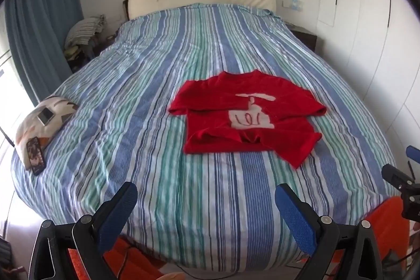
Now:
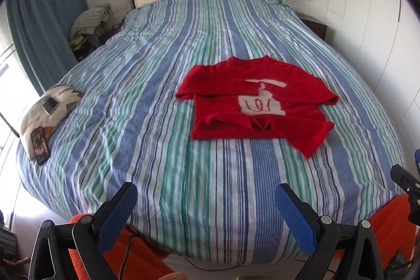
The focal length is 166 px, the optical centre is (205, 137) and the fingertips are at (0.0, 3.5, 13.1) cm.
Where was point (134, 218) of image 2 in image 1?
[130, 229]
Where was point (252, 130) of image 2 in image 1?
[242, 144]
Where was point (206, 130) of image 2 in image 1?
[198, 144]
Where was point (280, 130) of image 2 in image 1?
[269, 142]
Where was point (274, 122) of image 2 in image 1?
[263, 135]
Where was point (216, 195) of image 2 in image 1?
[208, 206]
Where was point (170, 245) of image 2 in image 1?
[165, 253]
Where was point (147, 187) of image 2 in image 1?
[143, 199]
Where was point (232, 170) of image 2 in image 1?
[224, 182]
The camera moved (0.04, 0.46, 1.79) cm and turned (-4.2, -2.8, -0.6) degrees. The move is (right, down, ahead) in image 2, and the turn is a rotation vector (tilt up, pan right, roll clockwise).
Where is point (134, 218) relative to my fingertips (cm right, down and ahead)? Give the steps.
Match in image 1: (130, 229)
Lens distortion: too large to triangulate
Estimated depth: about 28.6 cm
Right of the camera: about -14.5 cm
Down from the camera: about 16.7 cm
From the fingertips = (right, down, depth) - fingertips = (-14.5, 16.7, 28.6) - (0.0, 3.5, 13.1) = (-14.5, 13.2, 15.5) cm
Would closing now pinch that exact spot? no
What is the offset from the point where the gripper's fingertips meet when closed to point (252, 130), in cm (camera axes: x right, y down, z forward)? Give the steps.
Match in image 1: (242, 144)
Lens distortion: small
With the camera's turn undone = (242, 144) rotated by (4.2, 2.8, 0.6) degrees = (251, 132)
Shift in y = 132 - 130 = 2 px, too small to triangulate
Estimated depth: about 34.8 cm
Right of the camera: about 10.2 cm
Down from the camera: about -1.4 cm
From the fingertips = (right, down, depth) - fingertips = (10.2, -1.4, 34.8) - (0.0, 3.5, 13.1) = (10.2, -4.9, 21.7) cm
Would closing now pinch that exact spot? no
